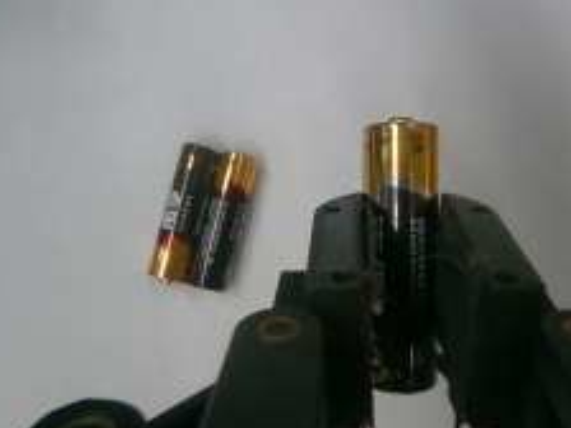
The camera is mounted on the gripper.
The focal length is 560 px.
Q1. Who's closer to the camera, the spot at pixel (x=457, y=253) or the spot at pixel (x=126, y=57)?
A1. spot at pixel (x=457, y=253)

Q2. How far from the spot at pixel (x=286, y=42) is the spot at pixel (x=460, y=44)? Give it in cm.
A2. 6.8

Q3. how far the spot at pixel (x=215, y=164) from the spot at pixel (x=126, y=57)
Give it in cm.
A3. 6.2

Q4. Range to the spot at pixel (x=164, y=357)? Give it in cm.
A4. 20.6

